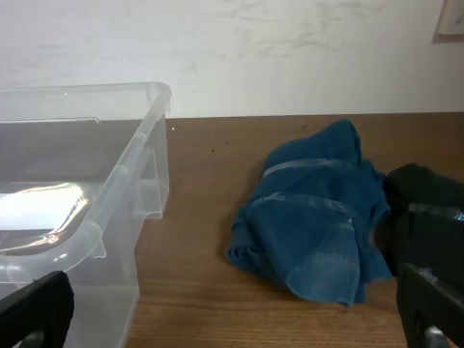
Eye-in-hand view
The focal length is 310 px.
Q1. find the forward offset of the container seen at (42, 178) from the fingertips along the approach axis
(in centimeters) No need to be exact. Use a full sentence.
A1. Counting only the direction the gripper points, the container seen at (42, 178) is ahead of the jaw tips by 33 cm.

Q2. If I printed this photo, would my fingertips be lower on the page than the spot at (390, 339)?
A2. No.

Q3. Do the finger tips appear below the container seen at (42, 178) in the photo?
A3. Yes.

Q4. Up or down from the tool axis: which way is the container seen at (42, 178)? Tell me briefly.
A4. You'd move down.

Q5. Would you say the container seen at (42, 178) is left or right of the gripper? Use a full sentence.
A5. For alignment with the container seen at (42, 178), the direction of travel is left.

